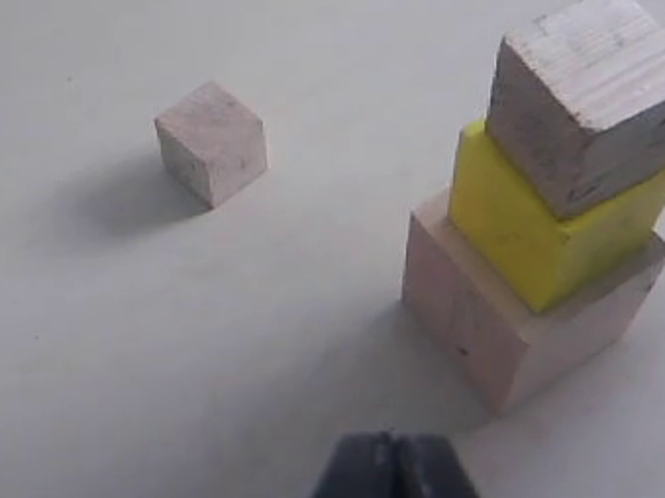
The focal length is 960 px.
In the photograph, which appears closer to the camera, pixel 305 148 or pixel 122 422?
pixel 122 422

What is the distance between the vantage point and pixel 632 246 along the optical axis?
0.383 m

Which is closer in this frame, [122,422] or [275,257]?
[122,422]

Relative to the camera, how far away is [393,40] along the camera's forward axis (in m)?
0.571

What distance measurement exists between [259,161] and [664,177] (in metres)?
0.230

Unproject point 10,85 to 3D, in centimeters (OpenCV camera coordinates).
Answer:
(-17.7, -9.1, 54.9)

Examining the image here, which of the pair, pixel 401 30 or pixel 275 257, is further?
pixel 401 30

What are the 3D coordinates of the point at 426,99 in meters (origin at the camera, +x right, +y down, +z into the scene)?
(0.054, -0.086, 0.547)

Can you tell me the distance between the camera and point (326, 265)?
0.489 meters

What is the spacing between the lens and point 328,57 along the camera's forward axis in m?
0.563

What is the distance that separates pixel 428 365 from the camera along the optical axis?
1.509 feet

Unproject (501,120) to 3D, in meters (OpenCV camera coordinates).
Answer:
(0.060, -0.045, 0.338)

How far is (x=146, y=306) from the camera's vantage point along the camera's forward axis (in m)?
0.476

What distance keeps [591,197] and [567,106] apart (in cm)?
4.4

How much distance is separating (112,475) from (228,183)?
155 mm

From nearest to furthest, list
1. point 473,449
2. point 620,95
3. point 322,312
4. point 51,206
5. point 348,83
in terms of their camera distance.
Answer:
point 620,95 → point 473,449 → point 322,312 → point 51,206 → point 348,83

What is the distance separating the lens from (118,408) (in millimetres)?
449

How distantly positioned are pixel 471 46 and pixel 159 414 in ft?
0.922

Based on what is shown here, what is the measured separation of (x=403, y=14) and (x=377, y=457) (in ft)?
1.650

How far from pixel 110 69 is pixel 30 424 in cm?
21.2

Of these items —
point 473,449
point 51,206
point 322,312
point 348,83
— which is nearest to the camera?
point 473,449

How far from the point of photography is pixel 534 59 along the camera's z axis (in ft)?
1.017

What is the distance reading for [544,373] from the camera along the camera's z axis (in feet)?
1.424
